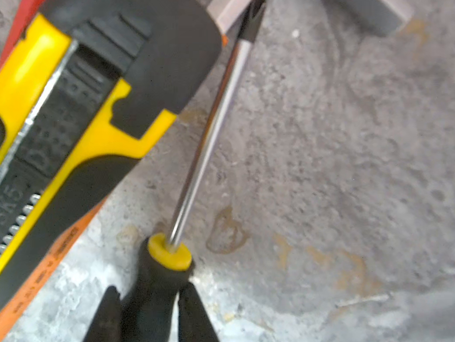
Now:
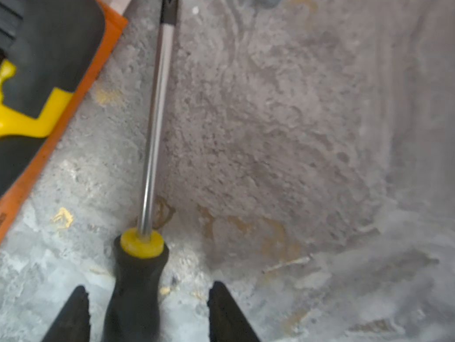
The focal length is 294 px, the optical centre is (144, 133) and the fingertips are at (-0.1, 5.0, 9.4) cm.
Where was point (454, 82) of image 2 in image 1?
out of view
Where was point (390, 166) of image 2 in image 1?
out of view
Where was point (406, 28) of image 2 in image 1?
out of view
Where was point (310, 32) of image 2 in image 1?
[417, 64]
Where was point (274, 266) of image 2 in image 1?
[349, 301]
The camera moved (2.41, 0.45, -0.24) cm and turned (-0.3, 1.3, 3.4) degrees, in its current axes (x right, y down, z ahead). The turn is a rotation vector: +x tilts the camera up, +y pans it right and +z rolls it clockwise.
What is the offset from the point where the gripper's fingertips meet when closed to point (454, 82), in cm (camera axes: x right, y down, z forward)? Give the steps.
Same point in image 1: out of view, so can't triangulate
Estimated depth ≈ 8.3 cm
Right of the camera = (x - centre x) * depth / focal length = (454 - 144) * 8.3 / 294 = 8.8 cm
Down from the camera = (y - centre y) * depth / focal length = (82 - 133) * 8.3 / 294 = -1.4 cm
From the fingertips = (right, down, depth) - fingertips = (8.8, -1.4, 8.3) - (-0.1, 5.0, 9.4) = (8.9, -6.4, -1.1) cm
Is that point where the fingertips would close? no
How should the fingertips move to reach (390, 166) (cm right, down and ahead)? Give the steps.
Same point in image 1: out of view, so can't triangulate
Estimated depth ≈ 9.1 cm
Right of the camera = (x - centre x) * depth / focal length = (390 - 144) * 9.1 / 294 = 7.6 cm
Down from the camera = (y - centre y) * depth / focal length = (166 - 133) * 9.1 / 294 = 1.0 cm
From the fingertips = (right, down, depth) - fingertips = (7.6, 1.0, 9.1) - (-0.1, 5.0, 9.4) = (7.7, -4.0, -0.3) cm
Is that point where the fingertips would close? no
